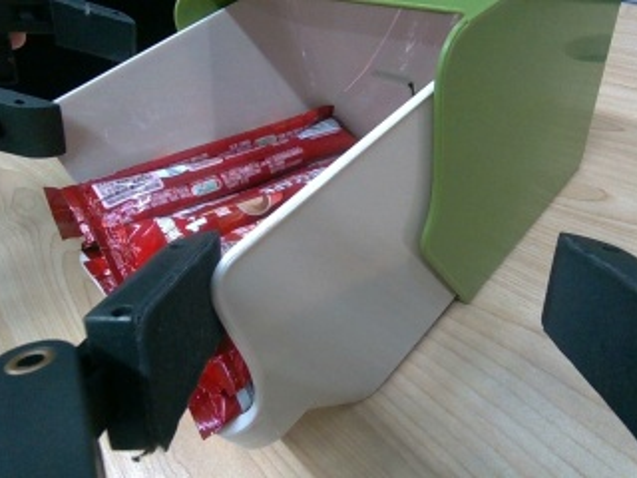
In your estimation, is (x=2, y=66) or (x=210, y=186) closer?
(x=210, y=186)

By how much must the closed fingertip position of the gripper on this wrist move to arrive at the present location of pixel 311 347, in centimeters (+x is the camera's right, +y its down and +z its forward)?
(-1.7, 2.3, 0.5)

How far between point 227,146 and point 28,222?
0.22 meters

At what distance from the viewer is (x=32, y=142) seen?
0.547 ft

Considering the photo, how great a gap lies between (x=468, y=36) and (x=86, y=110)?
0.491 ft

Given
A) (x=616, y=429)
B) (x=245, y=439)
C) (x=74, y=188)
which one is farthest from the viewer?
(x=74, y=188)

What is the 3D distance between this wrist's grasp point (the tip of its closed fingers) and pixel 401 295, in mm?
48

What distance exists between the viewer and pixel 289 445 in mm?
173

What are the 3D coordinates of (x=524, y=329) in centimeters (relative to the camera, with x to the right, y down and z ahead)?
(8.9, 3.9, 18.2)

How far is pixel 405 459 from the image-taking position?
0.519 ft

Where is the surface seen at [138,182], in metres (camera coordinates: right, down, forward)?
(-0.076, -0.024, 0.187)

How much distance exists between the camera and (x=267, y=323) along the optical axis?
0.10 meters

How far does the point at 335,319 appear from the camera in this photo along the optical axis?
11.9 cm

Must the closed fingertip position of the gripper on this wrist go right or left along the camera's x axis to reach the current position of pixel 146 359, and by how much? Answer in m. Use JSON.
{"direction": "left", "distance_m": 0.040}

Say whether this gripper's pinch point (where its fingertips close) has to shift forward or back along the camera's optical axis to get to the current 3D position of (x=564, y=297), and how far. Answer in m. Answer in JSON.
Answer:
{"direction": "back", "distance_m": 0.024}

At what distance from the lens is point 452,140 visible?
124 mm

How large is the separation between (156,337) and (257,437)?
0.228 feet

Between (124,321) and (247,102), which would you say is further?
(247,102)

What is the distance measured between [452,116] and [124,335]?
9.9cm

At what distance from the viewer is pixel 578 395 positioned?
159 mm

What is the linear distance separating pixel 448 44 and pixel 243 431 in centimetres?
11.3

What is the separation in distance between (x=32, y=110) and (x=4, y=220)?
23.5cm

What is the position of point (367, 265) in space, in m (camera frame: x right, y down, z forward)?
(0.013, 0.007, 0.117)

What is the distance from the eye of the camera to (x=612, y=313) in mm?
75

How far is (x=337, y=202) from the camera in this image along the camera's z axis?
0.306ft

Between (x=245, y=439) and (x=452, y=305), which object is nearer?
(x=245, y=439)

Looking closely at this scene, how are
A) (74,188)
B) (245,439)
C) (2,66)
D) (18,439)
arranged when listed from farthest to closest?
(2,66) > (74,188) > (245,439) > (18,439)
